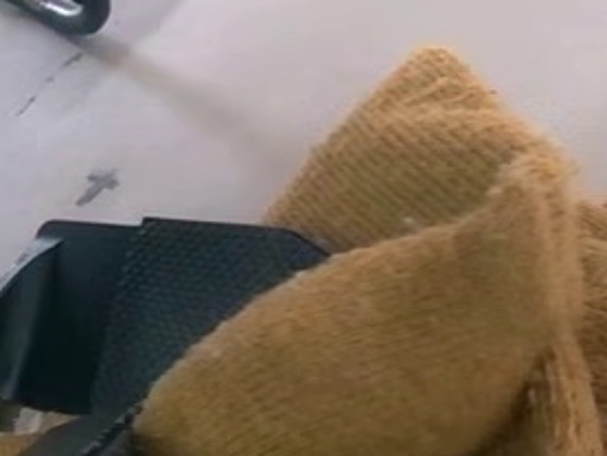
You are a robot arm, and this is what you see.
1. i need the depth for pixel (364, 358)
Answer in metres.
0.078
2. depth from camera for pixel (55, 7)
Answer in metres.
0.186
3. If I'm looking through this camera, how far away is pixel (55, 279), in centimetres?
12.5
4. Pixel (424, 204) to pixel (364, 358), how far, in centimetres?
2.8
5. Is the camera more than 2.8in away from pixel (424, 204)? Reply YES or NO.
YES
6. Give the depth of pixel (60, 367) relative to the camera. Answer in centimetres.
11.9
